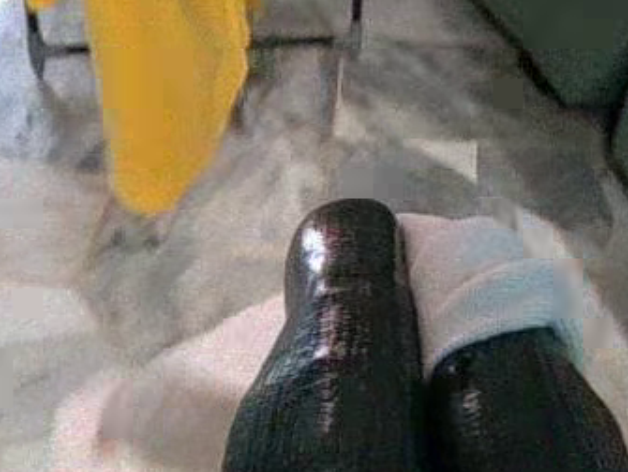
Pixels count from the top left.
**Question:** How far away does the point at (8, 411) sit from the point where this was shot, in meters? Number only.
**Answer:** 0.84

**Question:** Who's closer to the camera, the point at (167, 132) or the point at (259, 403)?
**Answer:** point at (259, 403)

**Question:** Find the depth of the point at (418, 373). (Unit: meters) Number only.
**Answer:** 0.07

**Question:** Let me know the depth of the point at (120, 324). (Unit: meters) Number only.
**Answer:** 0.92

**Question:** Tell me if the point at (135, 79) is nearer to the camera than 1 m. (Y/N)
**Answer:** Y

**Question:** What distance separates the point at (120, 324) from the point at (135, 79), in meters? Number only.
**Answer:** 0.34

